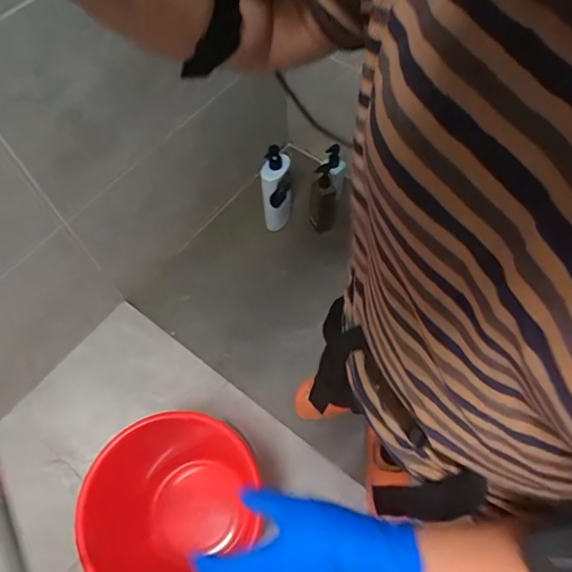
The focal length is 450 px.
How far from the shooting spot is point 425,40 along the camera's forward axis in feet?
0.649

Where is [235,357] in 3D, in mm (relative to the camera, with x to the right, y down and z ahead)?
(-139, 198, 1262)

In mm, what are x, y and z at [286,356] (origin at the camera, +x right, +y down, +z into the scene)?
(1, 198, 1278)

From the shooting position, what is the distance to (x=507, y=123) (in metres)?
0.176

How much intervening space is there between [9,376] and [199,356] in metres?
0.461

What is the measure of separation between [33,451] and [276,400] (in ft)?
1.981

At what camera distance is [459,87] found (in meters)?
0.184

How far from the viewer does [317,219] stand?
135.6 cm

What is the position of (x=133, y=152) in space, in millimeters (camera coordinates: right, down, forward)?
(-354, -311, 1058)

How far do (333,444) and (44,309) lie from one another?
79.6cm

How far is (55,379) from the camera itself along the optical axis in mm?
1217

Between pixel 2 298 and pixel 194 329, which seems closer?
pixel 2 298

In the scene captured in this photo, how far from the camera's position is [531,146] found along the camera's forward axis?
17.3 centimetres

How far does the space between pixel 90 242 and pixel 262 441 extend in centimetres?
65.3

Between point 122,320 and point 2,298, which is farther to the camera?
point 122,320

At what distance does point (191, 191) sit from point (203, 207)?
9.3 centimetres

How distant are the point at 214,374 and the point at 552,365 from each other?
1.101 m

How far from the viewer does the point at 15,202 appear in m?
0.908

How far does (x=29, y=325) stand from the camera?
1106 mm

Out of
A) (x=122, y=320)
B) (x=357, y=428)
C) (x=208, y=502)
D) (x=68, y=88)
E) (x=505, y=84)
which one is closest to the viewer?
(x=505, y=84)

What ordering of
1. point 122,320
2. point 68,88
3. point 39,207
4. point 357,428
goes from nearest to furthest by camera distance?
point 68,88
point 39,207
point 357,428
point 122,320

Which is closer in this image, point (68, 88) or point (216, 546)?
point (68, 88)

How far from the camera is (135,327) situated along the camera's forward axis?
1.298 m
